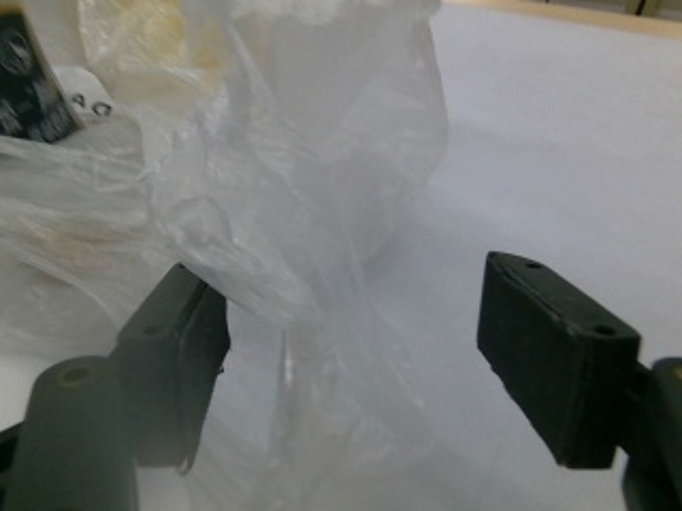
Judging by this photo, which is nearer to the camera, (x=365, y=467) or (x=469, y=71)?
(x=365, y=467)

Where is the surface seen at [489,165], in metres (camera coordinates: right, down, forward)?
(0.074, -0.046, 0.238)

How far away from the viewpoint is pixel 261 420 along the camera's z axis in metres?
0.153

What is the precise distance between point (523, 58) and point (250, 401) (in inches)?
10.68

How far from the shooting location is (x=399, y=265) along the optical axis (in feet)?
0.655

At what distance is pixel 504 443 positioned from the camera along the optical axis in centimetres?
14.9

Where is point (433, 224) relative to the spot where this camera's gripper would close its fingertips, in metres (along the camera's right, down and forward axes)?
(0.040, -0.020, 0.101)

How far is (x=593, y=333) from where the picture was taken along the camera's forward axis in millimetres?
72

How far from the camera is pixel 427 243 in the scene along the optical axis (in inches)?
8.13

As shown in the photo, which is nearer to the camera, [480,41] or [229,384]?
[229,384]

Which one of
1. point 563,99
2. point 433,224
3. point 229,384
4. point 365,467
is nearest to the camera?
point 365,467

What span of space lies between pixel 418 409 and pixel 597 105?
20.8 cm

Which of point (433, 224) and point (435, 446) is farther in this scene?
point (433, 224)

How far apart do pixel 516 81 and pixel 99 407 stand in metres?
0.293

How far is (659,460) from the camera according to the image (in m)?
0.065

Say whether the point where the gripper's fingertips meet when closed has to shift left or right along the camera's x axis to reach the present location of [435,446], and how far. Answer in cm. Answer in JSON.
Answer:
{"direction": "right", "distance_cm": 2.8}

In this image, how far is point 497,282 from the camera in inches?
3.71

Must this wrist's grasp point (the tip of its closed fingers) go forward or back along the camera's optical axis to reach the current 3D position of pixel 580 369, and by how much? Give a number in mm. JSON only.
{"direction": "back", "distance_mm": 40}

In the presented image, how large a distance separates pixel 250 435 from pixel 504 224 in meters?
0.139

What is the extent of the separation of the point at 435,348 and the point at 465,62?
215 millimetres

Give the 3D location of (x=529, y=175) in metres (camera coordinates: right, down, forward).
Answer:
(0.091, -0.039, 0.230)

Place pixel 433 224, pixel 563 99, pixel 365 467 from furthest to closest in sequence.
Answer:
pixel 563 99, pixel 433 224, pixel 365 467

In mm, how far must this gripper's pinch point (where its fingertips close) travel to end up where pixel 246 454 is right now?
72

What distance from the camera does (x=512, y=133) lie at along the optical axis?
9.97 inches

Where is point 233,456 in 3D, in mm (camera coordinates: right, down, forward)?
(-35, 65, 146)

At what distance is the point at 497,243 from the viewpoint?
0.203m

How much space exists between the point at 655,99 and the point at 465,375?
20.5 centimetres
